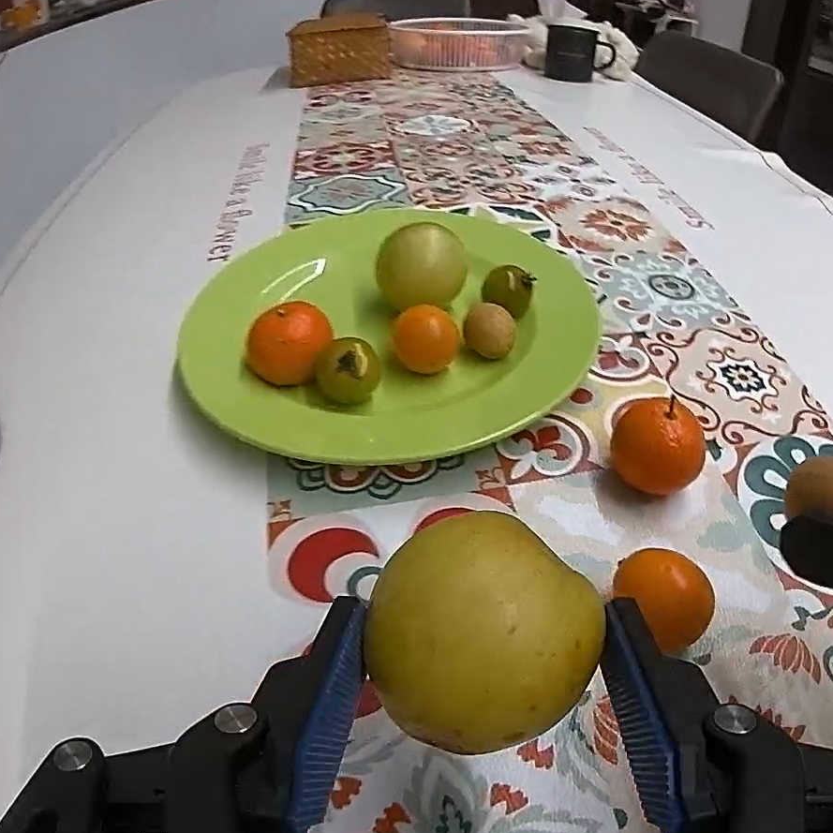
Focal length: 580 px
For my lab report, what is the width of the yellow pear?
a) 4.6 cm
b) 2.6 cm
c) 1.4 cm

a

Compare the depth of the green plate and the black mug located at (575, 48). Which is farther?
a) the black mug
b) the green plate

a

closer one? the yellow pear / the wicker box
a) the wicker box
b) the yellow pear

b

